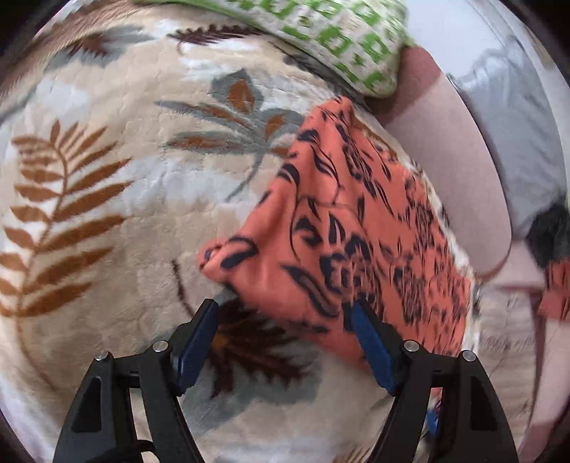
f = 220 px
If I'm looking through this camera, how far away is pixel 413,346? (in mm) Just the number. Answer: 68
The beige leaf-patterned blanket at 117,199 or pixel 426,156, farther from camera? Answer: pixel 426,156
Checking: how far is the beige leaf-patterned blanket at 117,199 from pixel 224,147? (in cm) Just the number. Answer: 9.0
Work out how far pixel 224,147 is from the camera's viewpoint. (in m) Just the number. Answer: 0.154
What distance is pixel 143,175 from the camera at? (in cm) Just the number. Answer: 11.5
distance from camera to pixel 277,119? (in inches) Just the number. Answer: 7.6
